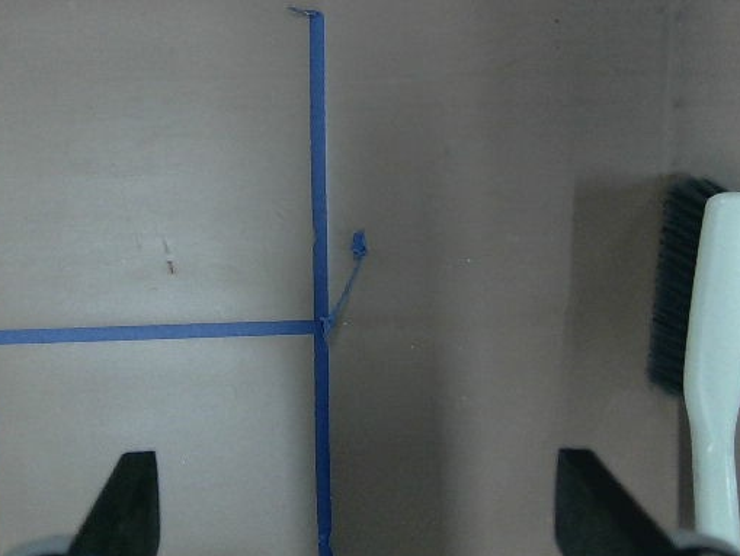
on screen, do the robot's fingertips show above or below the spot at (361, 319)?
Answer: below
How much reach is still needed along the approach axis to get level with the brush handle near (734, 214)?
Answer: approximately 0.255 meters
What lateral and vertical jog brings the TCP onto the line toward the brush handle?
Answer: 0.243 meters to the right, 0.035 meters up
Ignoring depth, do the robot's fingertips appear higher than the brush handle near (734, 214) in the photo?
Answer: no
